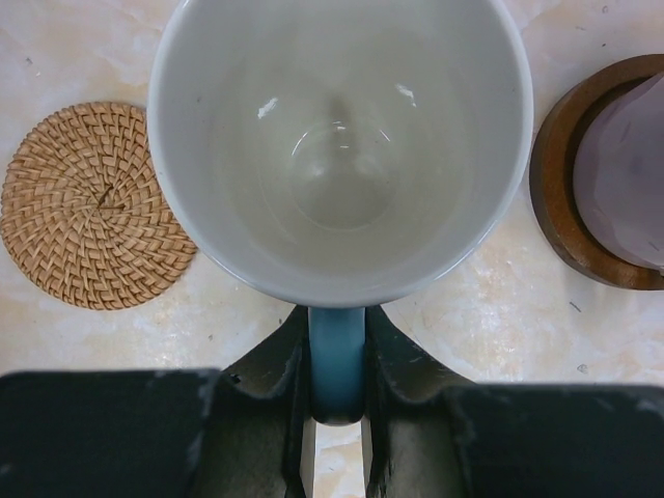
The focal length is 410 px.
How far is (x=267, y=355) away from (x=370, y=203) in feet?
0.26

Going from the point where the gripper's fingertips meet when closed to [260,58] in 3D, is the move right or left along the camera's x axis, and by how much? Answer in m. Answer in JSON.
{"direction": "left", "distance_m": 0.021}

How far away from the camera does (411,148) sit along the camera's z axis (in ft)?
0.43

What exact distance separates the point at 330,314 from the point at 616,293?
17.1 centimetres

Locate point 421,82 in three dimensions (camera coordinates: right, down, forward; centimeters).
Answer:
(2.3, -4.5, 10.8)

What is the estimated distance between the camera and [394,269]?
96 mm

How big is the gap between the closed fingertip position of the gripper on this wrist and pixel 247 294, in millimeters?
66

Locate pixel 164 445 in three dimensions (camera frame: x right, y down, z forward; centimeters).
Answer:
(-1.3, 1.5, 3.1)

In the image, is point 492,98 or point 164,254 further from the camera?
point 164,254

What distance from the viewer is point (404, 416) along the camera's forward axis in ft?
0.16

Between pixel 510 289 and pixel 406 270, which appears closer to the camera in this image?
pixel 406 270

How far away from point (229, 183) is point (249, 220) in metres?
0.01

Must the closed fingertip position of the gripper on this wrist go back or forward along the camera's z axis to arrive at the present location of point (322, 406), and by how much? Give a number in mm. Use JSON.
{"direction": "back", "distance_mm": 49}

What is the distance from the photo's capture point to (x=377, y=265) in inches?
4.17

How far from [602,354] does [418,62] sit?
176 mm

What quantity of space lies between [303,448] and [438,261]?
46 mm

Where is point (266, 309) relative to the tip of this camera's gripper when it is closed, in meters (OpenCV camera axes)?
(-0.036, 0.010, 0.048)

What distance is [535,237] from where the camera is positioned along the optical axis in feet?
0.65

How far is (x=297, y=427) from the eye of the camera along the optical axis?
65mm

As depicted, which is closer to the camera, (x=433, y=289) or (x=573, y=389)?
(x=573, y=389)

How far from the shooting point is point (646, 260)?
16.6cm

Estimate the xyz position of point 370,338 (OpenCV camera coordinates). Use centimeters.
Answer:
(0.8, 2.2, 9.9)

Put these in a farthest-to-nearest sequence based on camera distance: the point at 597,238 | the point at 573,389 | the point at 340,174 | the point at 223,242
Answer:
the point at 597,238 > the point at 340,174 > the point at 223,242 > the point at 573,389

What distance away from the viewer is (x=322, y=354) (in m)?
0.10

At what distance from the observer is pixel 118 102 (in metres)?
0.19

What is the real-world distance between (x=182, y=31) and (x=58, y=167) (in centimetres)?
15.0

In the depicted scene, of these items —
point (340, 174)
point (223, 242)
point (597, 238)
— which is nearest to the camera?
point (223, 242)
